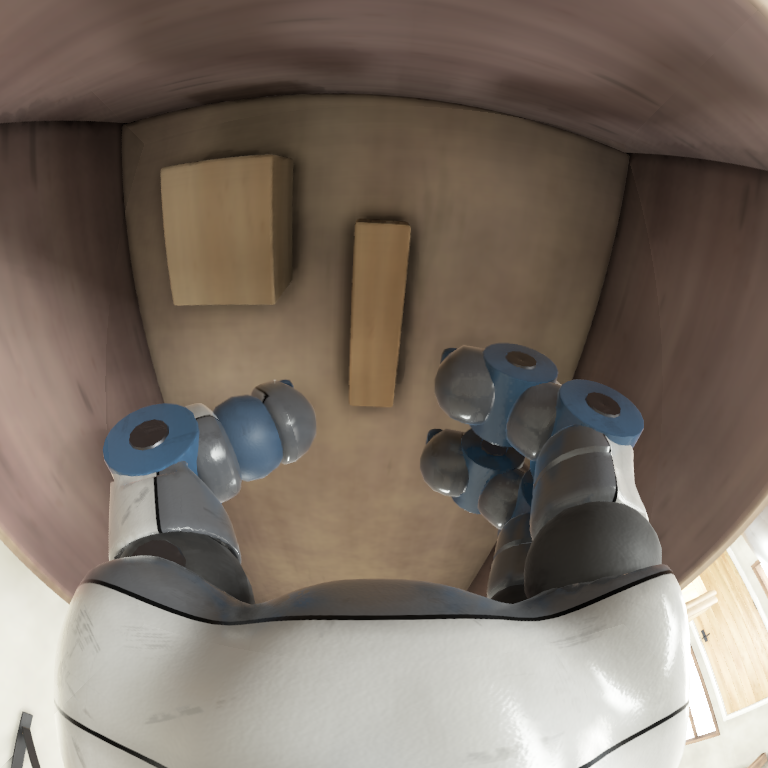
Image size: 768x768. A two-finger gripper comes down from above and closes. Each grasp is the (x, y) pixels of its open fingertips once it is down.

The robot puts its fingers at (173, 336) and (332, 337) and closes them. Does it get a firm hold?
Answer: No

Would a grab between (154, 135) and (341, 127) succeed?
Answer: No

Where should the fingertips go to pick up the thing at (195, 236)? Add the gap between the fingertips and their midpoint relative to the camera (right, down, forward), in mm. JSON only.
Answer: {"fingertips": [[162, 238], [331, 222]], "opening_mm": 71, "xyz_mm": [-54, -59, 118]}

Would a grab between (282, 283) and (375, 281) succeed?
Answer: No

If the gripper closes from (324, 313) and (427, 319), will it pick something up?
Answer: Yes

